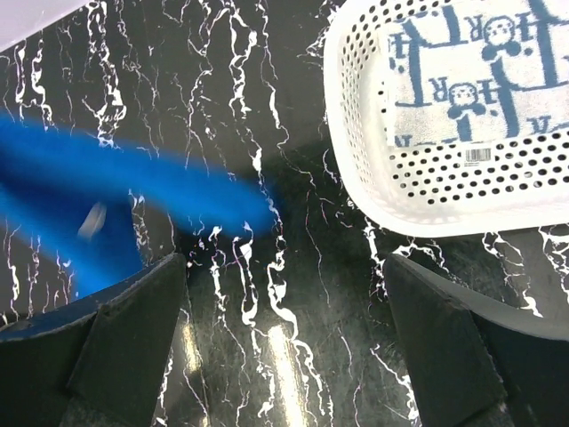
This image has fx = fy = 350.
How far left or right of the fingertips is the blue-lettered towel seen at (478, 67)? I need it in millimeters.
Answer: 178 millimeters to the right
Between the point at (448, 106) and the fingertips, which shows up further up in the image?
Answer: the point at (448, 106)
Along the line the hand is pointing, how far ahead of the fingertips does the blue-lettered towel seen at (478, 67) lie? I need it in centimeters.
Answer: approx. 22.7 centimeters
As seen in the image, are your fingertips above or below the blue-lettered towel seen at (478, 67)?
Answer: below
